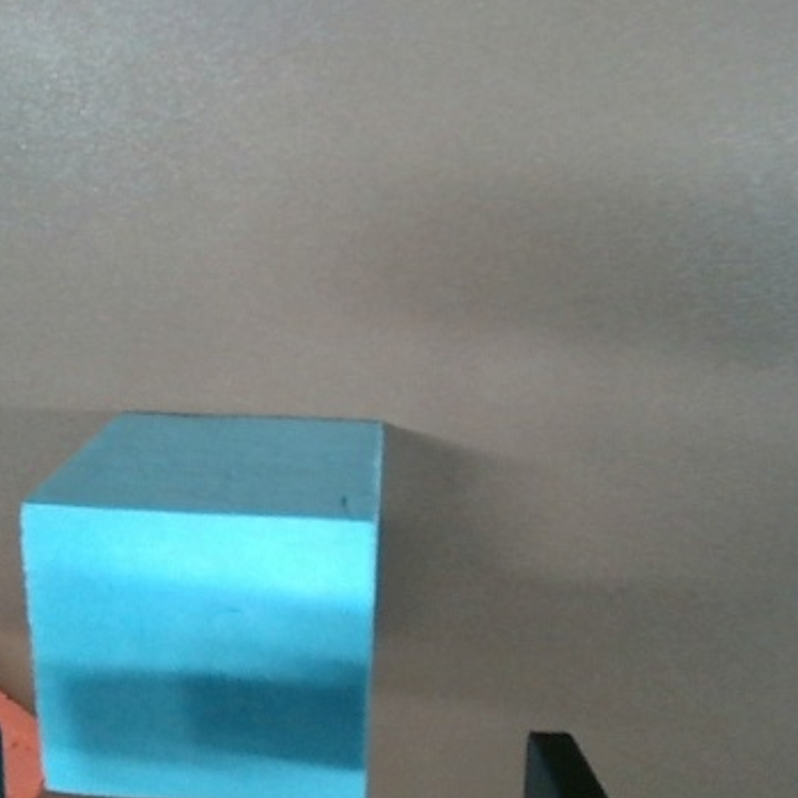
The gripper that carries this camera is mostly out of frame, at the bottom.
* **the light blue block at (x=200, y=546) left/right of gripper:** left
